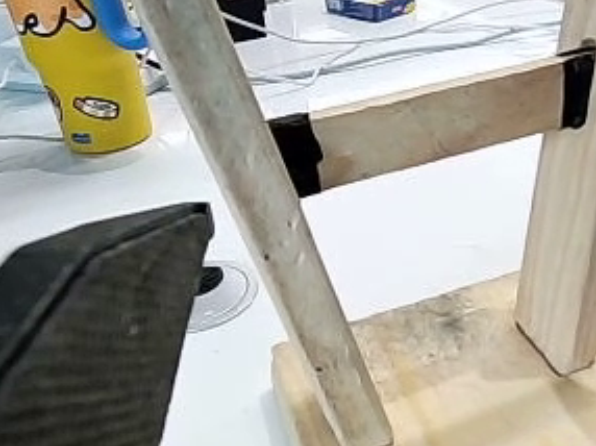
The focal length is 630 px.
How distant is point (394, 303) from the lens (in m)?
0.33

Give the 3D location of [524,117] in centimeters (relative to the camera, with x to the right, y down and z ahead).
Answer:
(7.8, -3.6, 20.8)

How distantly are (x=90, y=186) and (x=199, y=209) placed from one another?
0.42m

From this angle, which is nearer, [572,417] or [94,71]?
[572,417]

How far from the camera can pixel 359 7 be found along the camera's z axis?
820 millimetres

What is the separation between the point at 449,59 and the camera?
0.65m

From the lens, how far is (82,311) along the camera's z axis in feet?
0.23

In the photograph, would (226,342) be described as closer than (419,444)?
No

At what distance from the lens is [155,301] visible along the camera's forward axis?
0.09m

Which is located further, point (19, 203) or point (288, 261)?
point (19, 203)

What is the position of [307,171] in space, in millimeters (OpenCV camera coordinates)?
(3, -16, 197)

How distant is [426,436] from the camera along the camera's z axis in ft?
0.76

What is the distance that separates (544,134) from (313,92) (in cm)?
40.1

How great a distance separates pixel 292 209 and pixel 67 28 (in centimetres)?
36.9

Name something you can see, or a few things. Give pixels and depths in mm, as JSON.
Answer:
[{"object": "small blue box", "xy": [369, 3], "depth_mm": 804}]

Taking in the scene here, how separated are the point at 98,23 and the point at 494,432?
0.41 m

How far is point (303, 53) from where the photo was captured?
724mm

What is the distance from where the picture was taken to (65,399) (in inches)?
2.70
